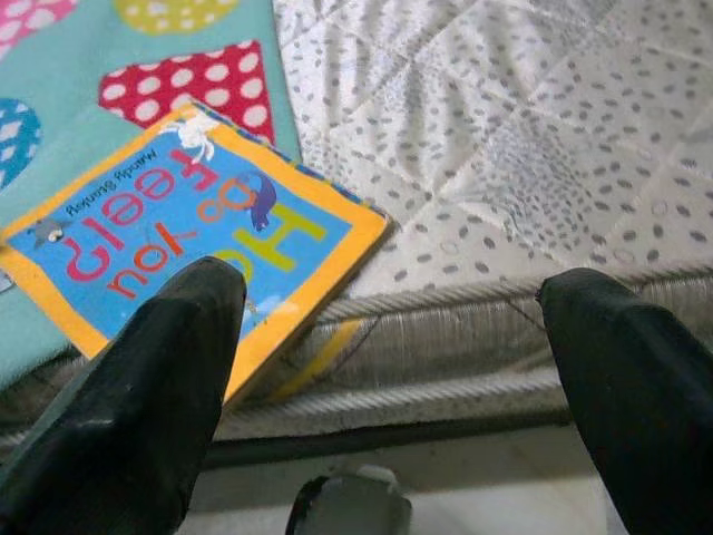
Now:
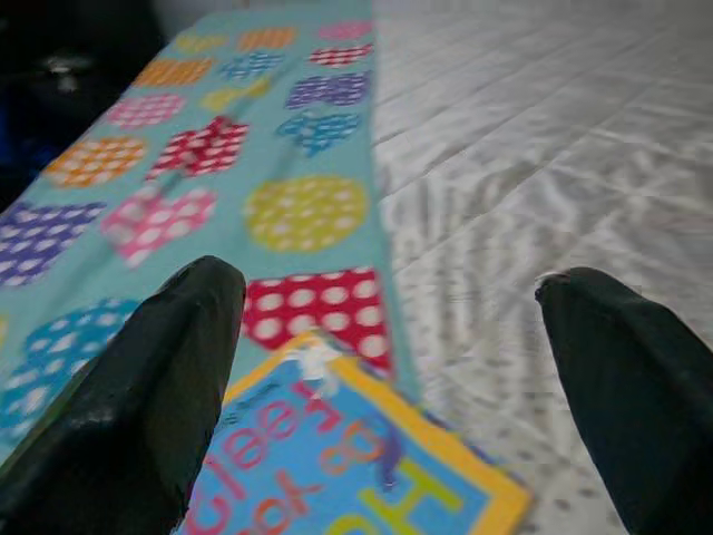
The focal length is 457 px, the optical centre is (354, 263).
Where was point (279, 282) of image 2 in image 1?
[156, 65]
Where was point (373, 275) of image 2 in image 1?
[258, 49]
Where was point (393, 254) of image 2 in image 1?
[281, 27]
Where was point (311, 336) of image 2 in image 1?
[189, 109]
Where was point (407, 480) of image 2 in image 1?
[278, 220]
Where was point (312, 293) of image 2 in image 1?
[192, 72]
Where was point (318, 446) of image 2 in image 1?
[194, 202]
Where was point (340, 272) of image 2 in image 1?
[222, 49]
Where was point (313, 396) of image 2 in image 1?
[190, 161]
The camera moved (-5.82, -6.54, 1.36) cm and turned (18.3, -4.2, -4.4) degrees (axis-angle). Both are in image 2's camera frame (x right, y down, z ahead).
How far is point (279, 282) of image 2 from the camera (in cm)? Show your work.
Match in image 1: (156, 65)
Lens distortion: small
Without the rotation = (156, 65) rotated by (-18.3, 4.2, 4.4) degrees = (218, 213)
Shift in y = 213 - 282 = -69 px
Pixels from centre = 213 - 263 = -50 px
Depth = (focal length * move down - pixels from centre * move ahead) / shift = (457 * (-6.54) - (-50) * 1.36) / (-69) = (-2988.78 - (-68)) / (-69) = -2920.78 / (-69) = 42.3 cm
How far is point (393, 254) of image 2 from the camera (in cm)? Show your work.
Match in image 1: (281, 27)
Lens distortion: small
Without the rotation = (281, 27) rotated by (-18.3, 4.2, 4.4) degrees = (332, 188)
Shift in y = 188 - 254 = -66 px
Pixels from centre = 188 - 263 = -75 px
Depth = (focal length * move down - pixels from centre * move ahead) / shift = (457 * (-6.54) - (-75) * 1.36) / (-66) = (-2988.78 - (-102)) / (-66) = -2886.78 / (-66) = 43.7 cm
